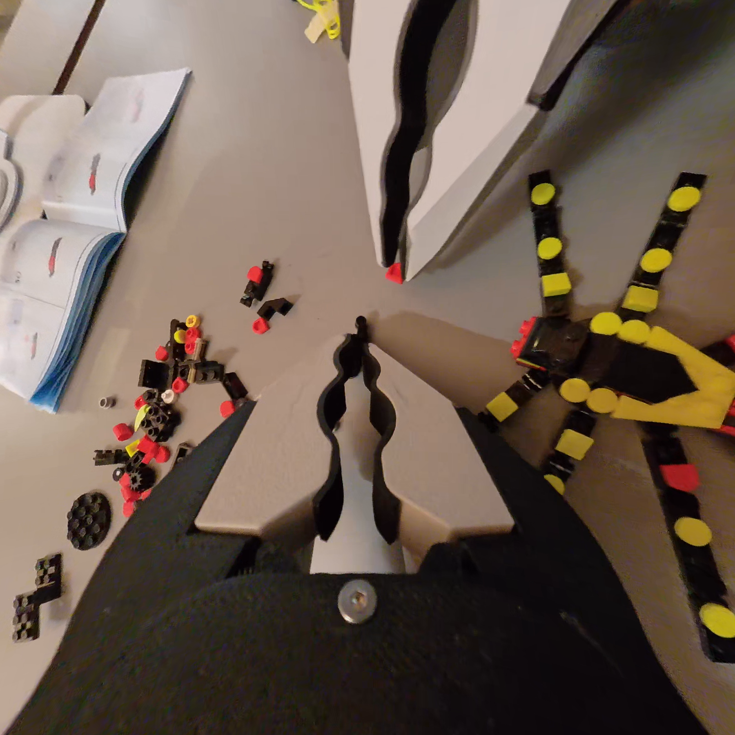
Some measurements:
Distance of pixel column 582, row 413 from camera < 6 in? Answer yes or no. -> yes
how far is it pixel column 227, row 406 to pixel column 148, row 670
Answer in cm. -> approx 14.0 cm
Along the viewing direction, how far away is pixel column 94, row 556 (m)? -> That's 0.186 m.
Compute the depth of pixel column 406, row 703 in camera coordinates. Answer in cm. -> Close to 3.9 cm.
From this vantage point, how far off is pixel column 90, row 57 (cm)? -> About 30.5 cm from the camera.
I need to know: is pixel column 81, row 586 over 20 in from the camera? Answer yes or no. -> no
